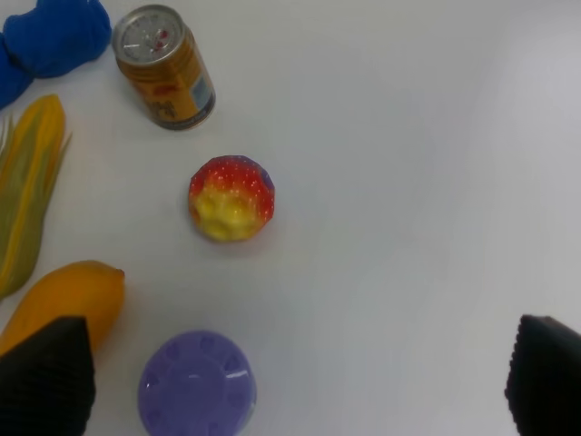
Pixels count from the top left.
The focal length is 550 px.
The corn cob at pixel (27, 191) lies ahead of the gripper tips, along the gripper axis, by 309 millimeters.
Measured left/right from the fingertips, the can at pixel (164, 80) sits 97 millimeters left.
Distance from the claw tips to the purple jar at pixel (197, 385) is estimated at 228 millimeters.
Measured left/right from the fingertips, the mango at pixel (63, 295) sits 155 millimeters left.
